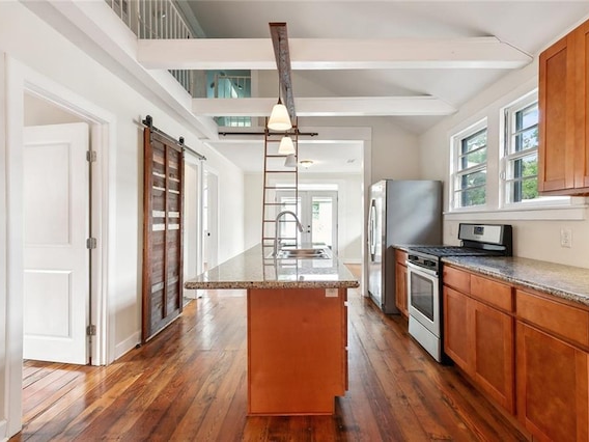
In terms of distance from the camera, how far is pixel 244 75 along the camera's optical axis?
5.71 meters

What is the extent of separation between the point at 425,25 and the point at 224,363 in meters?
3.31

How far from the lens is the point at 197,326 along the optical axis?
3.71 metres

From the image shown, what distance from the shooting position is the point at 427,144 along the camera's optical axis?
4.64 meters

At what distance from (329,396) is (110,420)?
4.27ft

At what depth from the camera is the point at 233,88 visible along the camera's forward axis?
5.83 metres

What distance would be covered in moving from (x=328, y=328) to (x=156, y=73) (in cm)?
255

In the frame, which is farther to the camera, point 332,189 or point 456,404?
point 332,189

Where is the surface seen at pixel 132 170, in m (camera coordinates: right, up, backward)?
(-1.47, 0.46, -3.04)

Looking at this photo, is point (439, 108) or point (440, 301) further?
point (439, 108)

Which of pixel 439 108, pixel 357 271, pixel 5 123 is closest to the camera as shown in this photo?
pixel 5 123

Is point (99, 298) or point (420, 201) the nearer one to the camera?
point (99, 298)

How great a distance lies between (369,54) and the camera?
2.59 meters

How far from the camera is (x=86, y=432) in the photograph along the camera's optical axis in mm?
1880

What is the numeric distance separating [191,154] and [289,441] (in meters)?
3.65

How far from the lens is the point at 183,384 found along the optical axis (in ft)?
7.92

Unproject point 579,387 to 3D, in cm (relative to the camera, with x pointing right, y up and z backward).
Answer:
(117, -68, -134)

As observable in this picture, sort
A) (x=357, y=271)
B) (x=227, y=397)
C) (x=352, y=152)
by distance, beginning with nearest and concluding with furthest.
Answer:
(x=227, y=397) < (x=352, y=152) < (x=357, y=271)

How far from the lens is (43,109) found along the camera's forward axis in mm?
2852

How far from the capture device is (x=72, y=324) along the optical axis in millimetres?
2724

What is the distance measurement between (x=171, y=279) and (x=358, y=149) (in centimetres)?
378

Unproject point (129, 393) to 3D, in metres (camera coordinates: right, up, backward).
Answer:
(-1.12, -1.18, -2.28)

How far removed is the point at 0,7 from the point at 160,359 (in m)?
2.57
